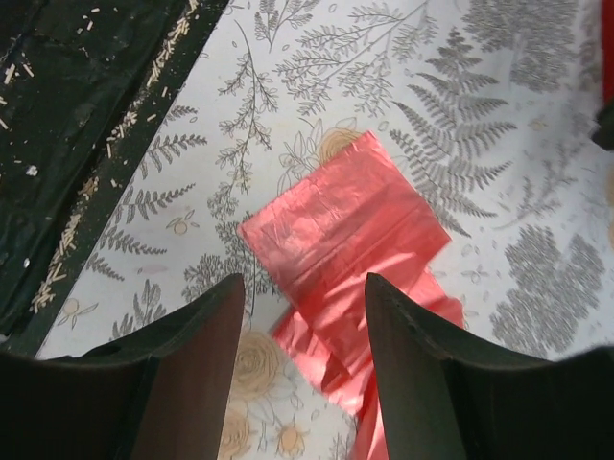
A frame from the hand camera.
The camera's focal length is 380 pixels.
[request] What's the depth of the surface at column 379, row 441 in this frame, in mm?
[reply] Roughly 227mm.
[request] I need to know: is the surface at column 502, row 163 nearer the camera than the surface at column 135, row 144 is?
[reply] no
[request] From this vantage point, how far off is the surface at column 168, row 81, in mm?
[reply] 236mm from the camera.
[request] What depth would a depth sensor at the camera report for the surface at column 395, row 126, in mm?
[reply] That's 264mm.
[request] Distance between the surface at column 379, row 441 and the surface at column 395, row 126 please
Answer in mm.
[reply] That's roughly 205mm.
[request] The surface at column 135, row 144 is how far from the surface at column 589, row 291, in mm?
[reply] Roughly 344mm.
